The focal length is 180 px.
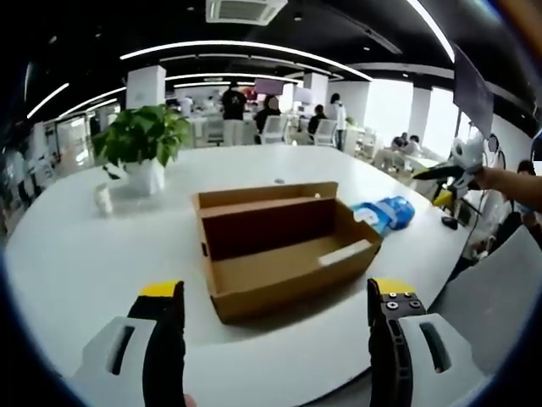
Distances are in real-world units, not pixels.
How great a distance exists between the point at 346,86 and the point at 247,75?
3724mm

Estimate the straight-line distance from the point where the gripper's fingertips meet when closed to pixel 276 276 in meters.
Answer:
0.192

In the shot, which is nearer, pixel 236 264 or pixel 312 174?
pixel 236 264

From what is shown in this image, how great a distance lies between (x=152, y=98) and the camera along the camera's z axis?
3669mm

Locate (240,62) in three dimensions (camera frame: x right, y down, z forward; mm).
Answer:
(-1247, -4779, 4723)

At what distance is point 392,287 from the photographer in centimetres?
8.6

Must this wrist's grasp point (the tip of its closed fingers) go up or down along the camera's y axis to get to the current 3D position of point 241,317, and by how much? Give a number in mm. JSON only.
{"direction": "down", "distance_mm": 117}

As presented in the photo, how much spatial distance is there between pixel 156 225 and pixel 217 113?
3066 millimetres

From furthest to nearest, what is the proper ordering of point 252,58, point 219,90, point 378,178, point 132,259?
point 219,90 > point 252,58 > point 378,178 > point 132,259

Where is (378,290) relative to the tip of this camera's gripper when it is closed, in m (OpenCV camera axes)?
(0.063, 0.003, -0.039)

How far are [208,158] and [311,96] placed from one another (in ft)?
12.386

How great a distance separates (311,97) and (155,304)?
446.4cm

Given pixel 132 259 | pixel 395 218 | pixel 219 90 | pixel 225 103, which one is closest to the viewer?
pixel 132 259

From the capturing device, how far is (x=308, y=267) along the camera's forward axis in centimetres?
32.1

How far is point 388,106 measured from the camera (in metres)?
4.084

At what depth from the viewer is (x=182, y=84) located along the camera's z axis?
16.272ft

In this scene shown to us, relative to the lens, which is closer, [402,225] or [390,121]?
[402,225]

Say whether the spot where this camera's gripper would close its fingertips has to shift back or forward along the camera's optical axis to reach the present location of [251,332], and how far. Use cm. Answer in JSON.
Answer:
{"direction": "forward", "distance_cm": 8.1}

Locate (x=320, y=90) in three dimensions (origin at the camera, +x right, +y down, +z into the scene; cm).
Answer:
(168.0, -430.4, 586.9)

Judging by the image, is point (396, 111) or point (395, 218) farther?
point (396, 111)

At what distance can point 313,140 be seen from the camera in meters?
3.239

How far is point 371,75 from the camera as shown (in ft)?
13.900

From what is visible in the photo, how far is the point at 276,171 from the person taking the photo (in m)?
0.747

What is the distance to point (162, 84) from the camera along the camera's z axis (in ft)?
12.934

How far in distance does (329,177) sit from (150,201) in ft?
2.279

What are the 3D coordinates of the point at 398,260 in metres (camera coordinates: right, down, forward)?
(0.287, 0.140, 0.338)

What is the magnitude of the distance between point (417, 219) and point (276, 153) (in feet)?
2.563
